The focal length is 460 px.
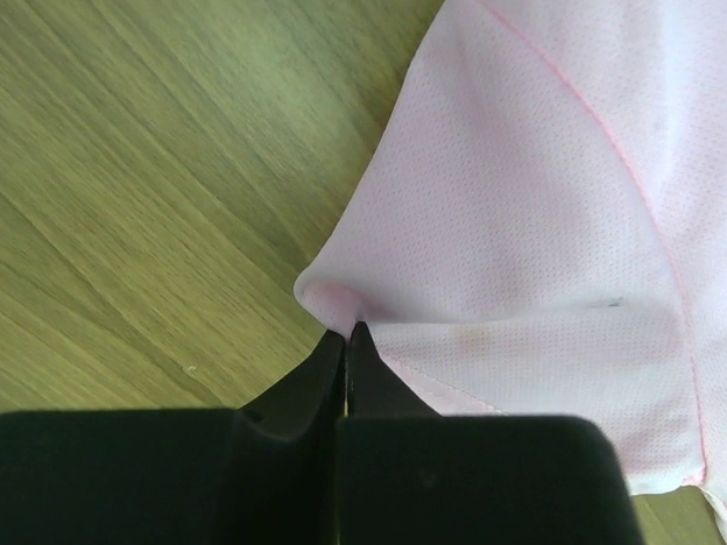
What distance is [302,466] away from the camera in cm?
5.0

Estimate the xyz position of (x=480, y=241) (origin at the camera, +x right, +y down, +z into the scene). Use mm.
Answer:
(32, -9, 126)

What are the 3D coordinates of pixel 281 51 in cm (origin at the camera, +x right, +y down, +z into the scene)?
(-2.0, -5.5, 11.3)

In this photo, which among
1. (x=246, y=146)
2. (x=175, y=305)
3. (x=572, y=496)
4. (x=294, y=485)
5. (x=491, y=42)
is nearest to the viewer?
(x=572, y=496)

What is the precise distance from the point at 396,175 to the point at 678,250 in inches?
3.18

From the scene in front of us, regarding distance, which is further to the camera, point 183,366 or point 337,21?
point 183,366

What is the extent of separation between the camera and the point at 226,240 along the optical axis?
0.472ft

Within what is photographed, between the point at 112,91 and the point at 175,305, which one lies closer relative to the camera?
the point at 112,91

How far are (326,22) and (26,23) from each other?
7.8cm

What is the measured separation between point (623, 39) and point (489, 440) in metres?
0.108

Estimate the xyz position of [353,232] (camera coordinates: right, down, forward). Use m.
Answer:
(-0.003, -0.012, 0.133)

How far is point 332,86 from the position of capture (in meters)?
0.116

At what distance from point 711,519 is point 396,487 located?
22.6 centimetres

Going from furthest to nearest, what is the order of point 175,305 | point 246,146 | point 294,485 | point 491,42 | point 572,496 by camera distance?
point 175,305, point 246,146, point 491,42, point 294,485, point 572,496

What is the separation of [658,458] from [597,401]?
34 millimetres

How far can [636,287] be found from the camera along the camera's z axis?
0.420 ft

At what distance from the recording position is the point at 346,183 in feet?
0.423

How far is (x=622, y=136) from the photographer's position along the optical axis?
0.365 feet

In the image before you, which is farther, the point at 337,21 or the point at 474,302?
the point at 474,302

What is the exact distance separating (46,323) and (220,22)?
0.133 m

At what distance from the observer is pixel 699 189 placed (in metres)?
0.116

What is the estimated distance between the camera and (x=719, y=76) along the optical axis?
0.340ft

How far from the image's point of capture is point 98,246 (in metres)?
0.151
